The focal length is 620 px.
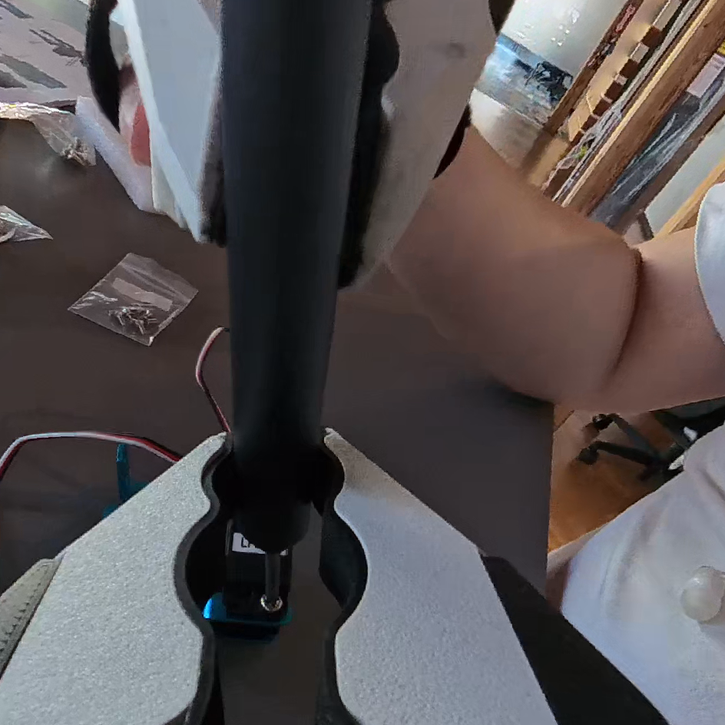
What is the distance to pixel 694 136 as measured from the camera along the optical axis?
504.3 cm

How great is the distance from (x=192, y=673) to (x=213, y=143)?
7.3 cm

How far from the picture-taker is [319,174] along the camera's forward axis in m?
0.082

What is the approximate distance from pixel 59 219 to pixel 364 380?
7.28 inches

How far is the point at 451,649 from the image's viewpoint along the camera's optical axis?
0.247 ft

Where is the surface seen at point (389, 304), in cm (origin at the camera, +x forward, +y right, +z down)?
(44.6, 1.4, -3.4)

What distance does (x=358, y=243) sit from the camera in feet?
0.332

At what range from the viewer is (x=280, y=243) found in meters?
0.086

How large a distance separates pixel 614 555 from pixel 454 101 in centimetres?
23.5

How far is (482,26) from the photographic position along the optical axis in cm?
13.2

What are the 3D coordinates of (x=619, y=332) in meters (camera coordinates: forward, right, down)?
(0.388, 0.142, -0.010)

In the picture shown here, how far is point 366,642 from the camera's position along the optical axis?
75 millimetres

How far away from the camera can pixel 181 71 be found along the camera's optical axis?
3.95 inches

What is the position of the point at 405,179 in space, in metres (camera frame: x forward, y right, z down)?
(0.108, 0.005, -0.027)

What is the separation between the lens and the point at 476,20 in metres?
0.133
